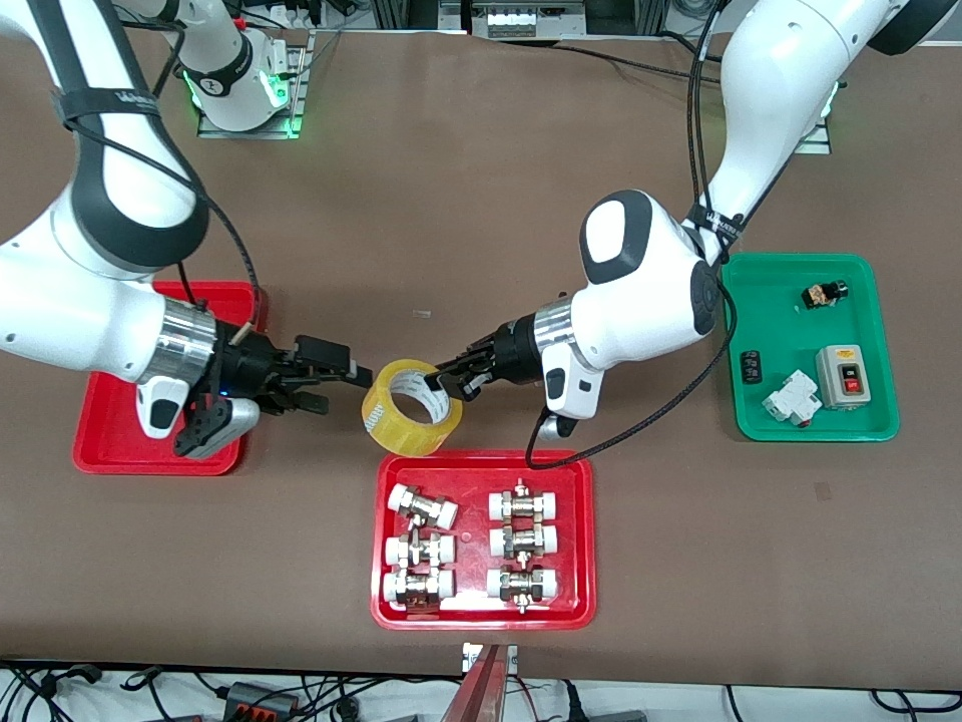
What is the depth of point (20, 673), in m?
0.971
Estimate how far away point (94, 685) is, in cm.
96.0
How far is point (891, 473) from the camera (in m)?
1.054
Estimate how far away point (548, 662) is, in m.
0.961
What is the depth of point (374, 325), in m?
1.144
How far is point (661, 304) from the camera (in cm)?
59.9
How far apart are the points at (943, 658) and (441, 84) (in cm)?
129.7
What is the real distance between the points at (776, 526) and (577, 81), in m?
0.901
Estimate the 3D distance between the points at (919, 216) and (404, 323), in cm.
96.5
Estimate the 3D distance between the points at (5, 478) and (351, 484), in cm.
55.8
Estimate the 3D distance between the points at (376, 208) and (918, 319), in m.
0.988
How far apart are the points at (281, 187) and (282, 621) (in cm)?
76.6
